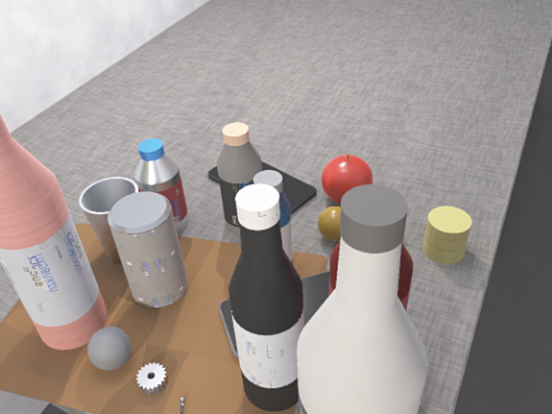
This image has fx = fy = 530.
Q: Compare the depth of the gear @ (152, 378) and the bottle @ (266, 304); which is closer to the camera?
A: The bottle is in front.
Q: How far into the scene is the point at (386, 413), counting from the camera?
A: It's about 29.7 cm away.
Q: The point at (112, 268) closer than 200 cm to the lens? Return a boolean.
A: True
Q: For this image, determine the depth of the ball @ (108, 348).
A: It's 50.8 cm away.
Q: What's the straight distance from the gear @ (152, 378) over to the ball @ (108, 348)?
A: 5.2 cm
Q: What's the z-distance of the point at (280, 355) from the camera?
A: I'd estimate 44.0 cm.
